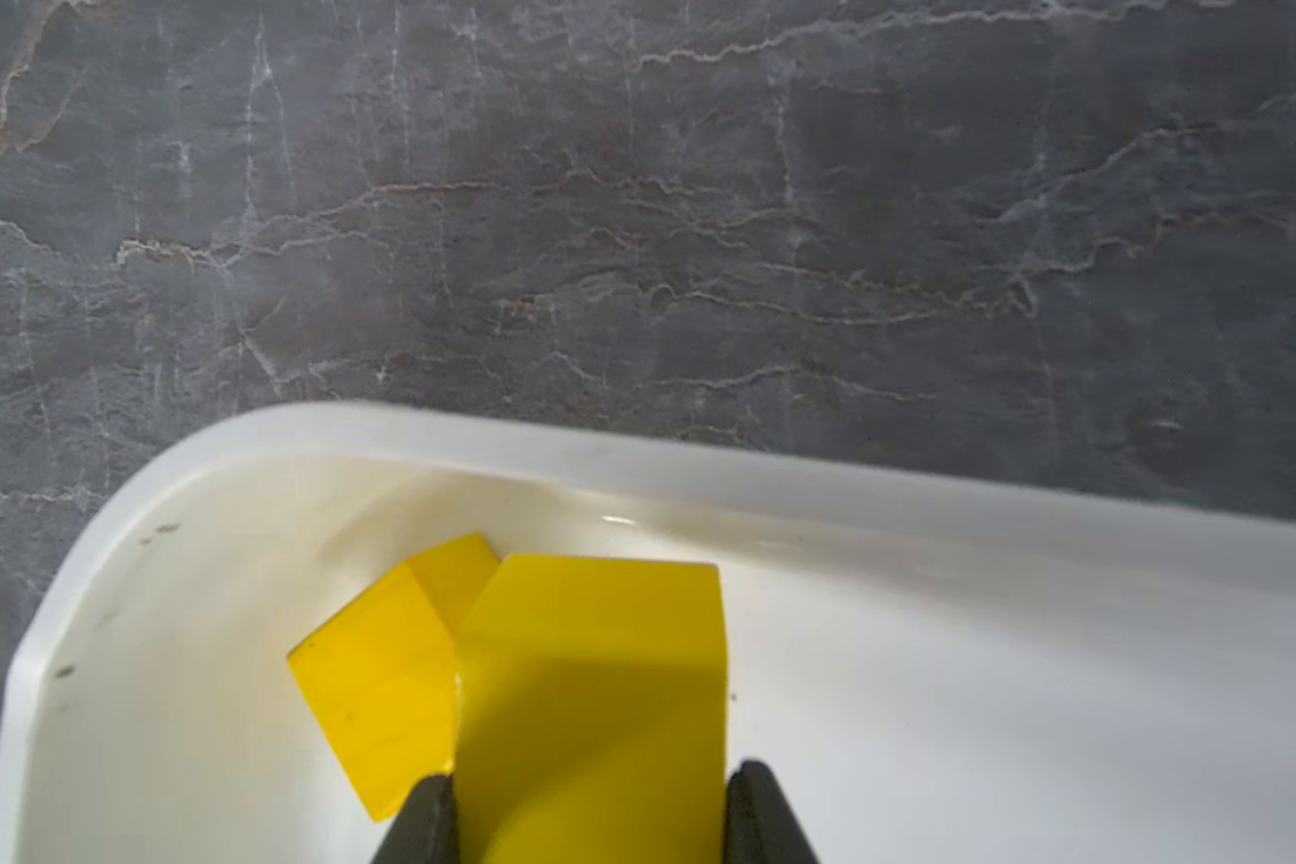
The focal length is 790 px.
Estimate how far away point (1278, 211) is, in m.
0.12
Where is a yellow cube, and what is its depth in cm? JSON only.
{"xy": [591, 649], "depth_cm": 8.5}
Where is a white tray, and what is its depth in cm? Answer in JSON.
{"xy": [1266, 810], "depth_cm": 12.1}
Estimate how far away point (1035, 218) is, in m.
0.13
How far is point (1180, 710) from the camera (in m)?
0.12
